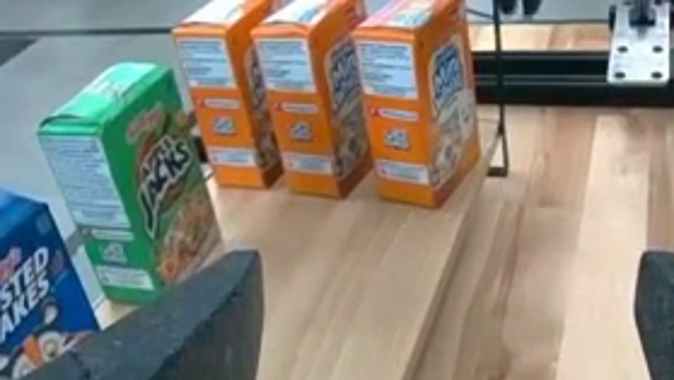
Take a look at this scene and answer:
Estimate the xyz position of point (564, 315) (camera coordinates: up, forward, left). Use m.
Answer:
(-0.075, 0.466, -0.136)

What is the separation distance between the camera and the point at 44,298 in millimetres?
354

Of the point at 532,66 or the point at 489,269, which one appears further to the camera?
the point at 532,66

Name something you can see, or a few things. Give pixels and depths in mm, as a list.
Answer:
- shelf (399, 286): 445 mm

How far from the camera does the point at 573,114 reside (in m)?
0.66

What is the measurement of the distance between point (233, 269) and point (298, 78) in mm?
395

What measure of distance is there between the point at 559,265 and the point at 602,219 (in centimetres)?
5.8

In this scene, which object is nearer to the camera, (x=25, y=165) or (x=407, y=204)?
(x=407, y=204)

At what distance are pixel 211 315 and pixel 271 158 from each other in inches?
18.33

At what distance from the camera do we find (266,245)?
50.1 cm

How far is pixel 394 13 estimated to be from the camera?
0.46 metres

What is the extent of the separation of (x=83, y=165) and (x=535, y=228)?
0.983 ft

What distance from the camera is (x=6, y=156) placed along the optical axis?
2.75 meters

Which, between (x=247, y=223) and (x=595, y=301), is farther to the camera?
(x=247, y=223)

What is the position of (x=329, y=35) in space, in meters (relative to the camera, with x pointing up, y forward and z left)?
(0.097, 0.486, 0.004)

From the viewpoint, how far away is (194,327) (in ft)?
0.27

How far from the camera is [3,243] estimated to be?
1.085 ft

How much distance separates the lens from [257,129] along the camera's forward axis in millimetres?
530
